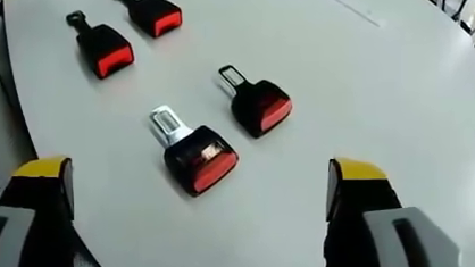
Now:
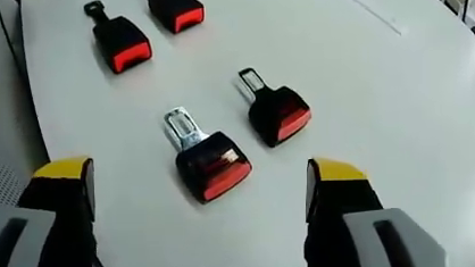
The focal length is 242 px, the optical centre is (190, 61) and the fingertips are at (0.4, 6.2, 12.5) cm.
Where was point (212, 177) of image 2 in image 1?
[200, 169]
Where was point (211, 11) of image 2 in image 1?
[187, 15]
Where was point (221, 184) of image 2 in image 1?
[209, 176]
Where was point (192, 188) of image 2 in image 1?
[182, 181]
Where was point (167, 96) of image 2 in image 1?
[151, 96]
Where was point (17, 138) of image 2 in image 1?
[9, 148]
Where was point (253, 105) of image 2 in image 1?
[235, 99]
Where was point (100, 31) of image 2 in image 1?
[83, 39]
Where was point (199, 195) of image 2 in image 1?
[189, 188]
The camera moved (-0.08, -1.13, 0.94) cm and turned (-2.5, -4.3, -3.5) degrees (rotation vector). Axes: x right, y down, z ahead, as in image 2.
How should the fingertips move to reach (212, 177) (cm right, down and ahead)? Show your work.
Match in image 1: (200, 169)
Lens distortion: too large to triangulate
Depth by eye ≈ 17.1 cm
Right of the camera ≈ 1.7 cm
Down from the camera ≈ 9.0 cm
From the fingertips = (right, down, depth) - fingertips = (1.7, 9.0, 17.1) - (0.4, 6.2, 12.5) = (1.3, 2.8, 4.6) cm
Between the fingers? no
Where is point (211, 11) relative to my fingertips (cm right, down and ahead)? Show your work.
Match in image 1: (187, 15)
Lens distortion: small
Corrected for the turn = (187, 15) rotated by (2.5, 4.3, 3.5) degrees = (208, 4)
Parallax in y = 4 - 11 = -7 px, too small to triangulate
Depth by eye ≈ 35.5 cm
Right of the camera = (x - centre x) × depth / focal length = (211 - 190) × 35.5 / 242 = 3.1 cm
Down from the camera = (y - centre y) × depth / focal length = (11 - 61) × 35.5 / 242 = -7.3 cm
From the fingertips = (right, down, depth) - fingertips = (3.1, -7.3, 35.5) - (0.4, 6.2, 12.5) = (2.7, -13.5, 23.0) cm
Between the fingers? no
